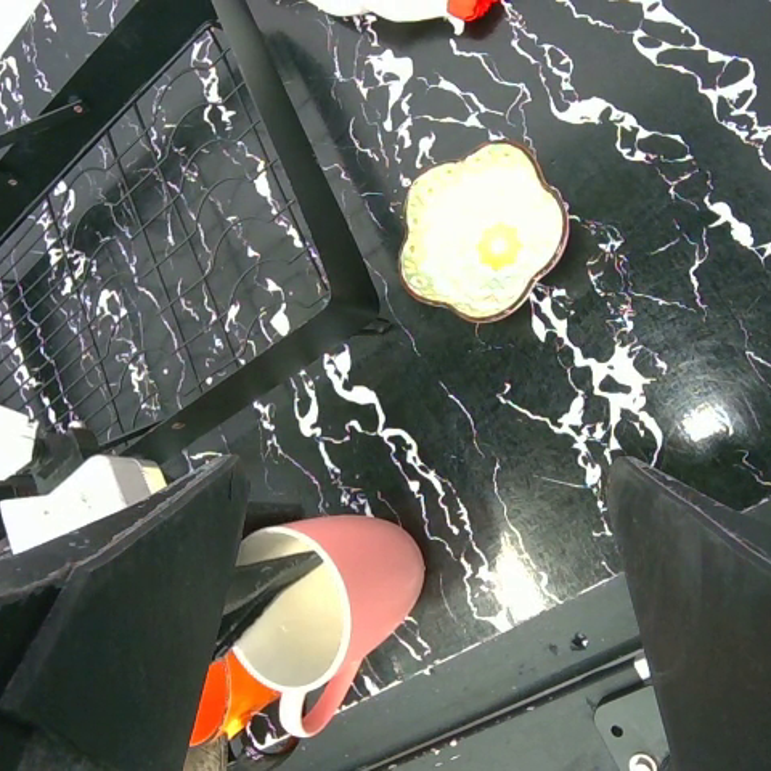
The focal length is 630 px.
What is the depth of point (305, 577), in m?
0.35
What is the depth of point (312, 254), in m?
0.44
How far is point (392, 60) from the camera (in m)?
0.42
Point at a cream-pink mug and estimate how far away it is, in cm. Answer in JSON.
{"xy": [310, 641], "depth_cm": 33.6}
